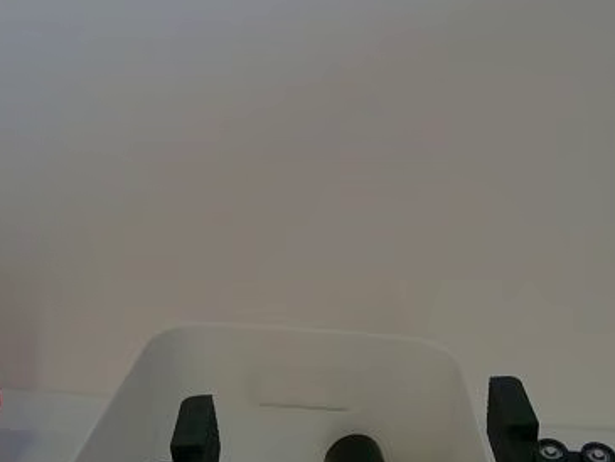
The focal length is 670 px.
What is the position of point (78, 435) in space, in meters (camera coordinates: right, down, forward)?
(-0.170, 0.152, 0.506)

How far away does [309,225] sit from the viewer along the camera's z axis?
47.6cm

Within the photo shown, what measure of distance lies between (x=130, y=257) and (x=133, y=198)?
0.047 m

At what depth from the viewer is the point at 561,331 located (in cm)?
48.7

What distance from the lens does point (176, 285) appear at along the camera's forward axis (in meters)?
0.506

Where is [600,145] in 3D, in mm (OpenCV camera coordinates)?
(195, -57, 431)

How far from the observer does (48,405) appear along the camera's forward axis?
1.769 feet

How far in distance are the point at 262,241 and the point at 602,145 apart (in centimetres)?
24.4

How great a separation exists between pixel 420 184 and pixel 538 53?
115mm

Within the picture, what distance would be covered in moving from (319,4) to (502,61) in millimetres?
124

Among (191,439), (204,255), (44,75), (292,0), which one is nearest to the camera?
(191,439)

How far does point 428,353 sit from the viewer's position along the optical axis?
0.410 m

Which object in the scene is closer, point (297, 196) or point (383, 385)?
point (383, 385)

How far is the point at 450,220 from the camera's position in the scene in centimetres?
46.3

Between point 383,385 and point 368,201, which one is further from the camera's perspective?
point 368,201

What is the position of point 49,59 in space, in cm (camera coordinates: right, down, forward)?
(-17.3, -11.6, 44.9)

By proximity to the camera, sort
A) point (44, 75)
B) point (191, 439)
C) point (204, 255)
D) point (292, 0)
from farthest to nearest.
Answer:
point (204, 255) → point (44, 75) → point (292, 0) → point (191, 439)

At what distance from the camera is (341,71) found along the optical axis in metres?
0.431

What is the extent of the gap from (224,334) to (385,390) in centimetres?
10.8

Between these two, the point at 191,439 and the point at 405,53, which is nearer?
the point at 191,439

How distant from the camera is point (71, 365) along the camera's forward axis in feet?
1.788

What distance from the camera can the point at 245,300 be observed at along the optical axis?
505 millimetres

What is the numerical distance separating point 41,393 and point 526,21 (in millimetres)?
465
